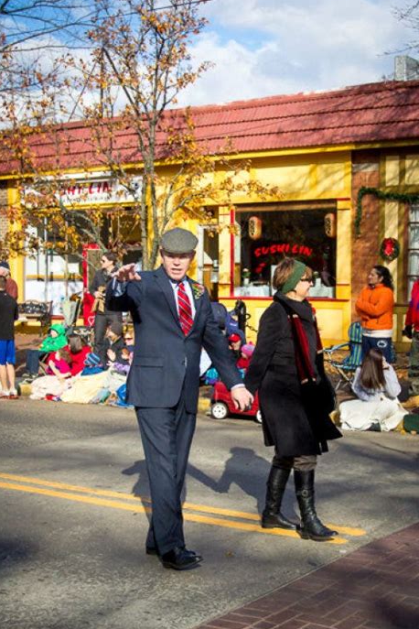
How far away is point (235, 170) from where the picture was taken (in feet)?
68.6

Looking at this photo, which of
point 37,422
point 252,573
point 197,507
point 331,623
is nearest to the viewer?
point 331,623

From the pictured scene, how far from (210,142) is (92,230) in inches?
131

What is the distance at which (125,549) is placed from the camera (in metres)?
6.58

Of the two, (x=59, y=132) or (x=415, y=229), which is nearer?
(x=415, y=229)

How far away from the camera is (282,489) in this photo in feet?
23.1

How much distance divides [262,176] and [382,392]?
1004 cm

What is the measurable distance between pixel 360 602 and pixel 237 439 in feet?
19.2

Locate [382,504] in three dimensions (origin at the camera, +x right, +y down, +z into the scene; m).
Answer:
(1.38, 1.50, 7.95)

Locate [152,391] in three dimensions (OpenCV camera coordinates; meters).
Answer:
(-0.35, 0.47, 6.10)

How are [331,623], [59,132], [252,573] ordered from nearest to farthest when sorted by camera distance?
1. [331,623]
2. [252,573]
3. [59,132]

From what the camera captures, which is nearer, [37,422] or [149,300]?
[149,300]

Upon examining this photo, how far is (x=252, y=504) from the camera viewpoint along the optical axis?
7954 millimetres

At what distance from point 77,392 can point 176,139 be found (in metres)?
7.53

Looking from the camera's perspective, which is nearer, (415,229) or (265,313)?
(265,313)

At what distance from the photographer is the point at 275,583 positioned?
229 inches

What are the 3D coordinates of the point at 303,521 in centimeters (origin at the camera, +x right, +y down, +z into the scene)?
(64, 141, 682)

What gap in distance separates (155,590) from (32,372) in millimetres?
11136

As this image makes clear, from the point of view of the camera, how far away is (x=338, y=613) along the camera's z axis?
17.1 feet

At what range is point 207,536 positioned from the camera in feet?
22.8

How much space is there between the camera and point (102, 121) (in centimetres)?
2079

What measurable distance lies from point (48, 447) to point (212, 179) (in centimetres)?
1246

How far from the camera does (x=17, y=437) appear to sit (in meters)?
11.4
